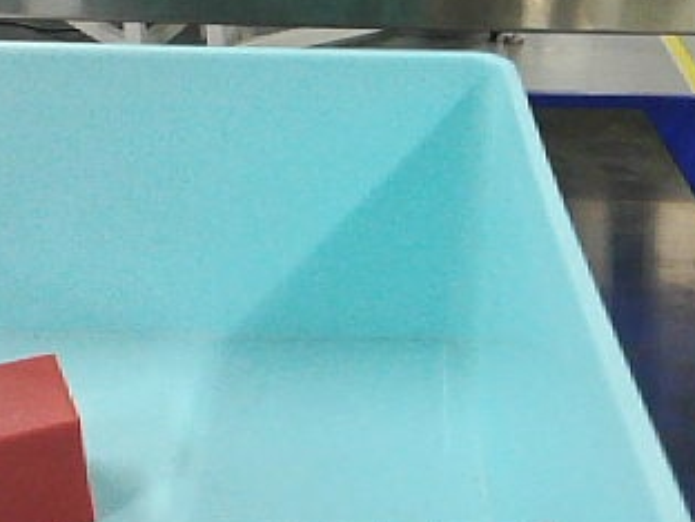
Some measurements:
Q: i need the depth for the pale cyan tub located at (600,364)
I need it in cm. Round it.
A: around 19 cm
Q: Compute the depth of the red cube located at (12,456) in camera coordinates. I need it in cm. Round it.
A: around 28 cm
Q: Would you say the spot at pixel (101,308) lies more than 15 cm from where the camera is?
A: yes
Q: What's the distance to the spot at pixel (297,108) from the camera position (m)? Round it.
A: around 0.35 m
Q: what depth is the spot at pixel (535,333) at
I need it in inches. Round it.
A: around 10 in
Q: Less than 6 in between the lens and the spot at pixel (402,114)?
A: no
